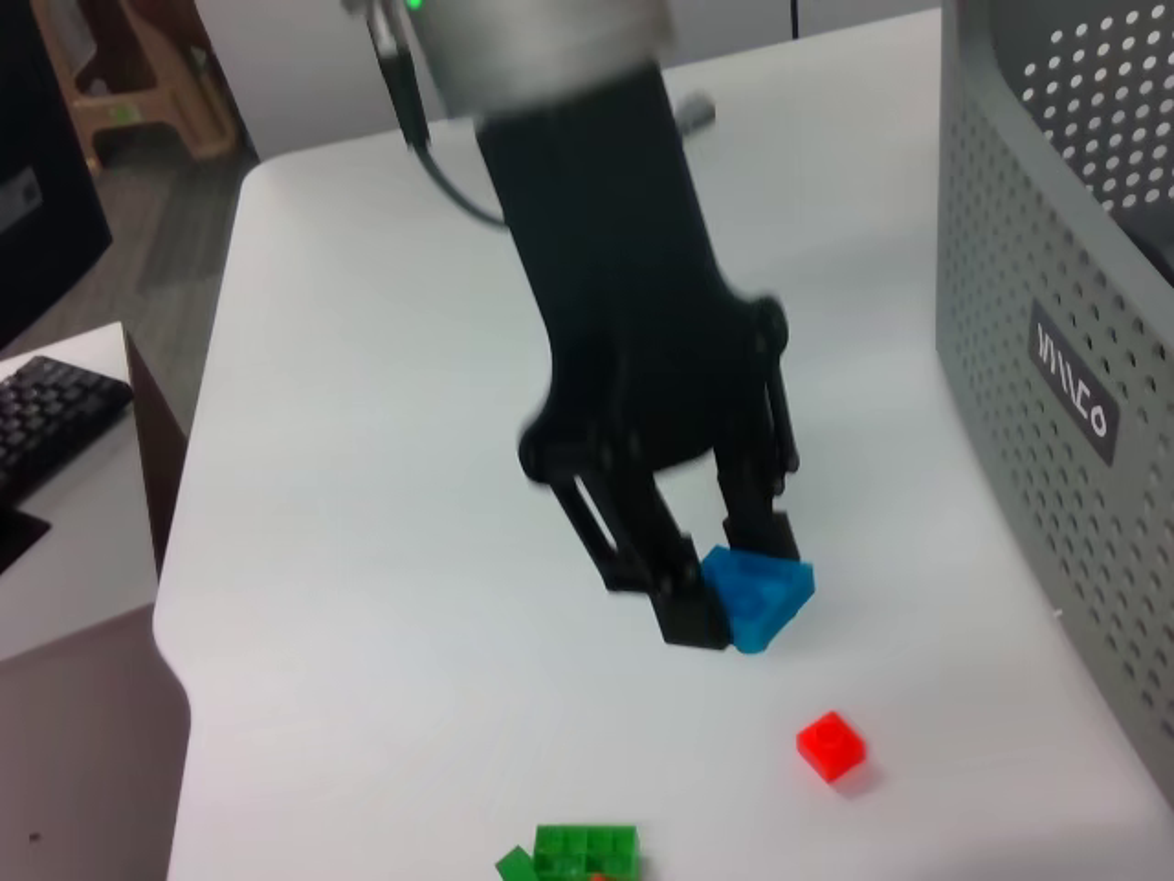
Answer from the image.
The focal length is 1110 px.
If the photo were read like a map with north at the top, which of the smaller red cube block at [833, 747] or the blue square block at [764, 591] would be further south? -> the smaller red cube block
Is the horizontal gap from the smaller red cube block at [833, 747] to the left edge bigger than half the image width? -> yes
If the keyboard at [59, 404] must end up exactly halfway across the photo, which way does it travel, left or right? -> right
